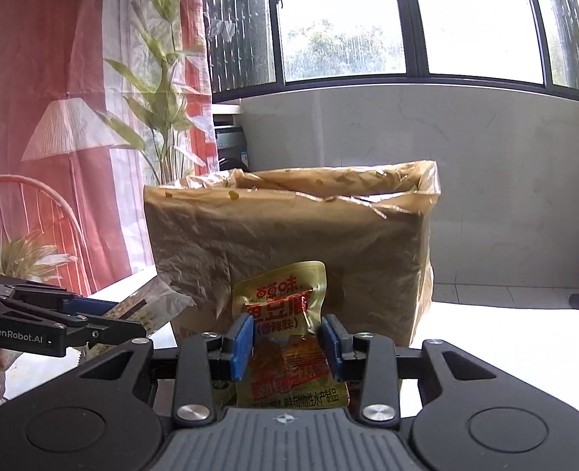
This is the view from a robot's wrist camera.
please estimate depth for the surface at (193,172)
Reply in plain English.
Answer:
The estimated depth of the surface at (193,172) from the camera is 34 in.
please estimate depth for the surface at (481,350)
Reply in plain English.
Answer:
The estimated depth of the surface at (481,350) from the camera is 14 in.
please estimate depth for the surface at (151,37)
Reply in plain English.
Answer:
The estimated depth of the surface at (151,37) from the camera is 26 in.
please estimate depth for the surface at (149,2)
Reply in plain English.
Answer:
The estimated depth of the surface at (149,2) from the camera is 24 in.
